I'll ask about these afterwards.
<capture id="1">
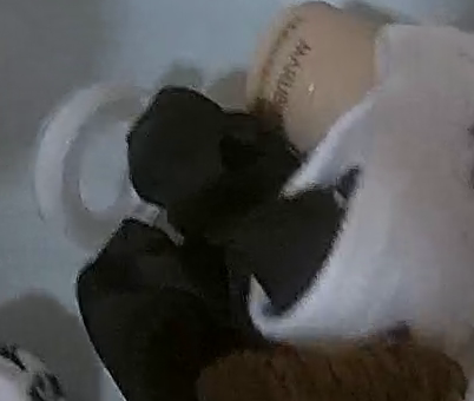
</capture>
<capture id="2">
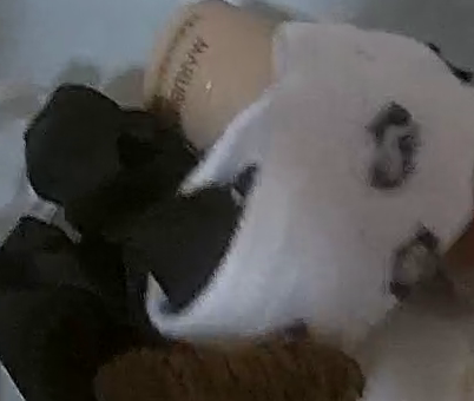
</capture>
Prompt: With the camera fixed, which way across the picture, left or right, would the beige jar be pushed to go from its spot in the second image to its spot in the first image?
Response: right

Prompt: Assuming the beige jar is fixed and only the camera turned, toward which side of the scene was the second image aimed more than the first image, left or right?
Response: right

